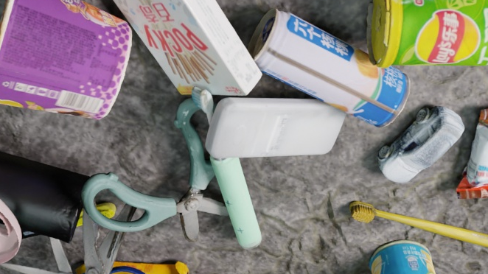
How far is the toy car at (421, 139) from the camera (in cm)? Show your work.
Opposite edges: (385, 177), (452, 110)
Actual size across the line of sight: about 9.0 cm
Size in pixels = sqrt((452 - 385)^2 + (177 - 110)^2) = 95 px
Focal length: about 680 px
Distance from the camera = focal length * actual size / size in pixels = 680 * 9.0 / 95 = 64.4 cm
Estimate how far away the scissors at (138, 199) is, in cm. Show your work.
Opposite edges: (83, 203), (199, 107)
Actual size across the line of sight: about 14.3 cm
Size in pixels = sqrt((199 - 83)^2 + (203 - 107)^2) = 151 px
Distance from the camera = focal length * actual size / size in pixels = 680 * 14.3 / 151 = 64.4 cm
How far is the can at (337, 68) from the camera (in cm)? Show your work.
Opposite edges: (254, 32), (403, 107)
Actual size across the line of sight: about 14.3 cm
Size in pixels = sqrt((403 - 254)^2 + (107 - 32)^2) = 167 px
Distance from the camera = focal length * actual size / size in pixels = 680 * 14.3 / 167 = 58.2 cm
